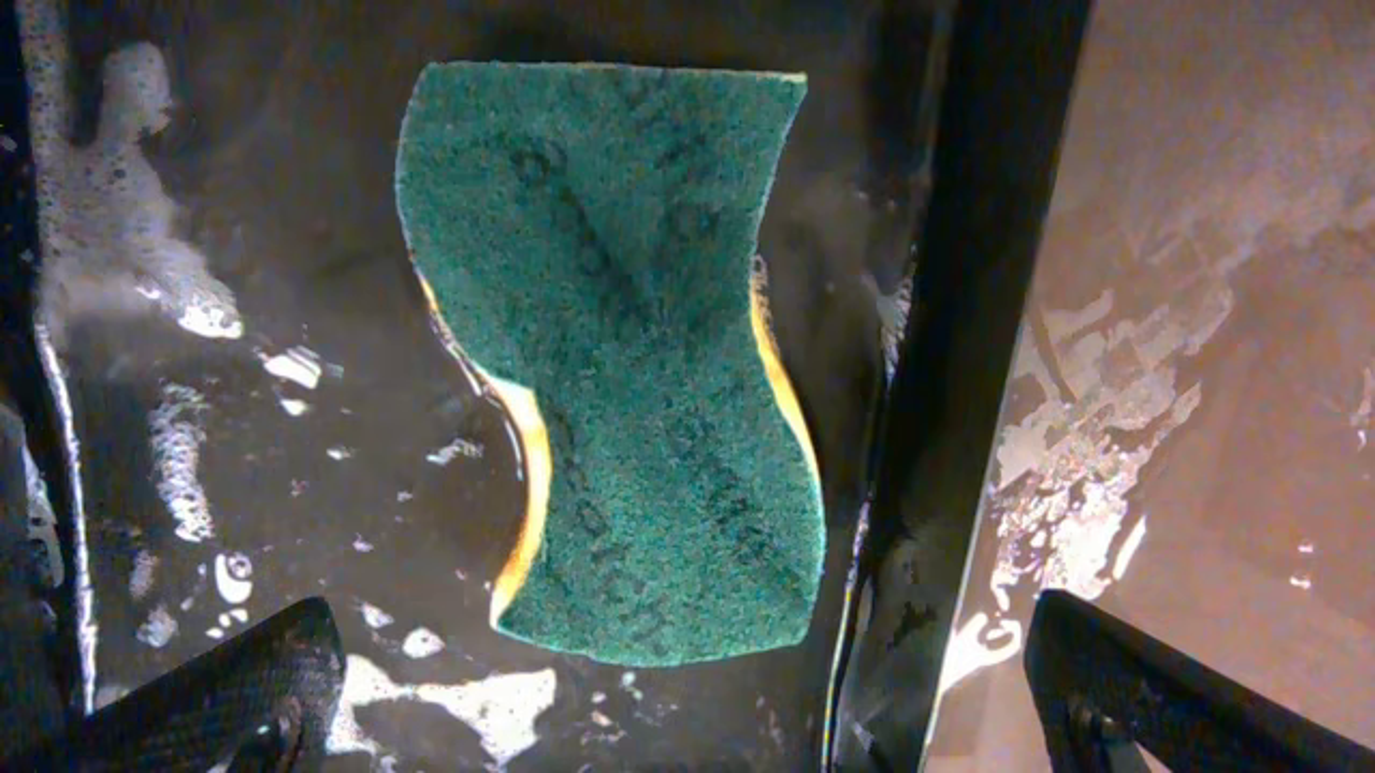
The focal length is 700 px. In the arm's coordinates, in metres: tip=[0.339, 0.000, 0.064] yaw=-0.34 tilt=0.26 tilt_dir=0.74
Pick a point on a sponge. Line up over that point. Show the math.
Sponge: pixel (585, 170)
Going straight down, the gripper lands at: (659, 515)
Offset right in the image ≈ -0.013 m
Offset up in the image ≈ 0.063 m
Image right, in the arm's axes = (cos(yaw), sin(yaw)) = (cos(-0.34), sin(-0.34)) = (0.943, -0.333)
Image up, in the arm's axes = (-sin(yaw), cos(yaw)) = (0.333, 0.943)
Move = offset right · image right + offset up · image up = -0.013 · (0.943, -0.333) + 0.063 · (0.333, 0.943) = (0.009, 0.064) m
Target = tip + move = (0.339, 0.000) + (0.009, 0.064) = (0.348, 0.064) m
Length of the move = √(0.009² + 0.064²) = 0.065 m
Lined up to begin with (within 0.02 m)? 0.065 ≥ 0.02, so no
